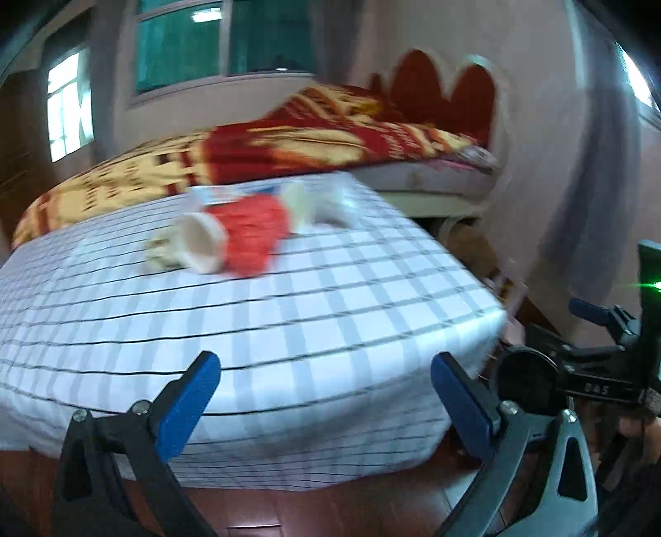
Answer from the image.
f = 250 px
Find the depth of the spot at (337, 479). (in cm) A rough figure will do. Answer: 36
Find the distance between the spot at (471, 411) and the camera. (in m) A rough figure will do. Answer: 0.07
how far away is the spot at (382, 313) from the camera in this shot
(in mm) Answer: 226
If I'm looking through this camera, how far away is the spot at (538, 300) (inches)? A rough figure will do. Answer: 29
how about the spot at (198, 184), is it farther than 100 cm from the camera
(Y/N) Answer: N
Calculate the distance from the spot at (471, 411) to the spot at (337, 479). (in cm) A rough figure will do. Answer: 43
